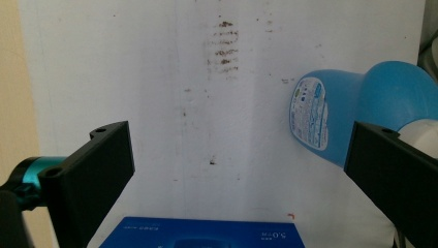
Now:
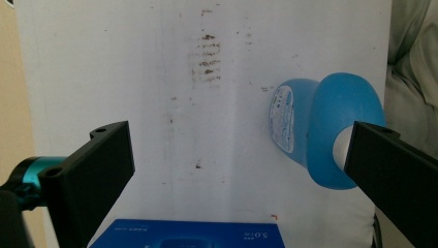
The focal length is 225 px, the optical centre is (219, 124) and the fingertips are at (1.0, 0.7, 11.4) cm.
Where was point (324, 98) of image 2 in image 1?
[376, 90]
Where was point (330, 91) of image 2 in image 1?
[382, 82]
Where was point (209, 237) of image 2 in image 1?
[225, 237]
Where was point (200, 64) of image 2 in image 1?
[217, 53]
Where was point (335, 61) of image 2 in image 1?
[362, 51]
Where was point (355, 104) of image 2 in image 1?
[416, 97]
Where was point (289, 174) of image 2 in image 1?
[309, 171]
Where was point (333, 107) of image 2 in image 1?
[388, 101]
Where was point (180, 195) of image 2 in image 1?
[192, 193]
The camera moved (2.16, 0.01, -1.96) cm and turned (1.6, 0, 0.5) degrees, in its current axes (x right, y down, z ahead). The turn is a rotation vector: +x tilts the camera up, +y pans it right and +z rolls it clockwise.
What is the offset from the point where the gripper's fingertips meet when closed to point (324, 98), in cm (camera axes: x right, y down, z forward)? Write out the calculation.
Same point in image 1: (376, 90)
Lens distortion: small
Without the rotation = (376, 90) rotated by (-1.6, 0, -0.5) degrees = (375, 95)
Disparity in x = 375 - 324 = 51 px
Pixels from centre = 375 - 219 = 156 px
Depth = (focal length * move right - pixels from centre * move ahead) / disparity = (225 * 2.16 - 156 * (-1.96)) / 51 = (486 - (-305.76)) / 51 = 791.76 / 51 = 15.5 cm
Right of the camera = (x - centre x) * depth / focal length = (324 - 219) * 15.5 / 225 = 7.2 cm
Down from the camera = (y - centre y) * depth / focal length = (98 - 124) * 15.5 / 225 = -1.8 cm
From the fingertips = (right, down, depth) - fingertips = (7.2, -1.8, 15.5) - (1.0, 0.7, 11.4) = (6.2, -2.5, 4.1) cm
Between the fingers? no
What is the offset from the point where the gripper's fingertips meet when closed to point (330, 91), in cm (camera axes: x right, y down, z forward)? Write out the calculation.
Same point in image 1: (382, 82)
Lens distortion: small
Without the rotation = (382, 82) rotated by (-1.6, 0, -0.5) degrees = (381, 87)
Disparity in x = 381 - 330 = 51 px
Pixels from centre = 381 - 219 = 162 px
Depth = (focal length * move right - pixels from centre * move ahead) / disparity = (225 * 2.16 - 162 * (-1.96)) / 51 = (486 - (-317.52)) / 51 = 803.52 / 51 = 15.8 cm
Right of the camera = (x - centre x) * depth / focal length = (330 - 219) * 15.8 / 225 = 7.8 cm
Down from the camera = (y - centre y) * depth / focal length = (91 - 124) * 15.8 / 225 = -2.3 cm
From the fingertips = (right, down, depth) - fingertips = (7.8, -2.3, 15.8) - (1.0, 0.7, 11.4) = (6.8, -3.0, 4.4) cm
Between the fingers? no
